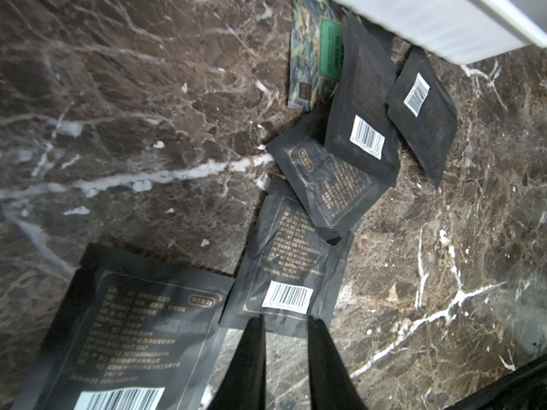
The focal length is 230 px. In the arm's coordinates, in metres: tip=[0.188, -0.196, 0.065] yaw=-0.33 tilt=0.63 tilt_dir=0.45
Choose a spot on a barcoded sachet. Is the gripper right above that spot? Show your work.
Barcoded sachet: at (289, 270)
Spot straight below the gripper: (255, 285)
Gap right in the image: about 0.024 m
Gap up in the image: about 0.004 m
Image right, in the arm's axes = (cos(yaw), sin(yaw)) = (cos(-0.33), sin(-0.33)) = (0.946, -0.324)
Image up, in the arm's axes = (-sin(yaw), cos(yaw)) = (0.324, 0.946)
Move = gap right * image right + gap up * image up = 0.024 * (0.946, -0.324) + 0.004 * (0.324, 0.946) = (0.024, -0.004) m
Goal = tip + move = (0.188, -0.196) + (0.024, -0.004) = (0.212, -0.200) m
Length of the move = sqrt(0.024^2 + (-0.004)^2) = 0.024 m
Lined up (within 0.02 m)? 0.024 >= 0.02, so no
